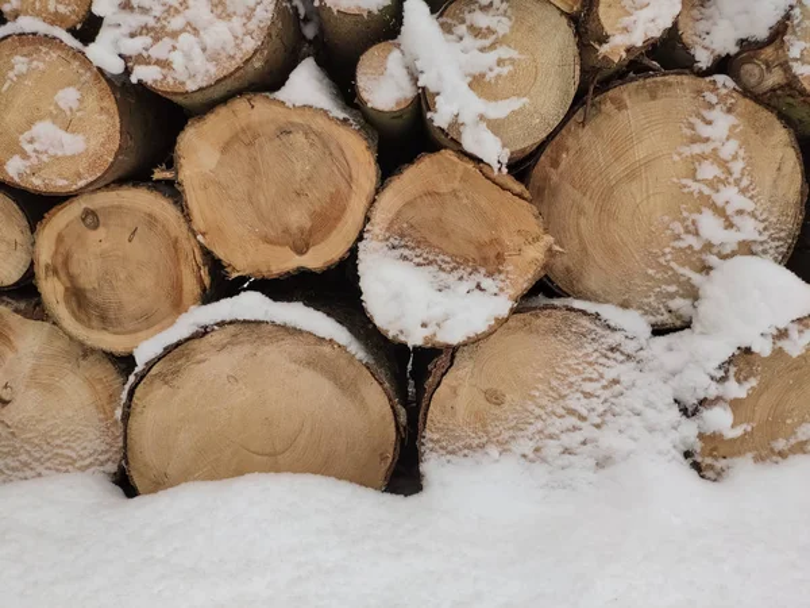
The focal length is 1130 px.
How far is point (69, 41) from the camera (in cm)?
134.2
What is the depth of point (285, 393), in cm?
142.0
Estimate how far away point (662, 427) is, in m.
1.429
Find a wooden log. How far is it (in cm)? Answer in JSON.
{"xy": [262, 408], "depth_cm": 142.8}
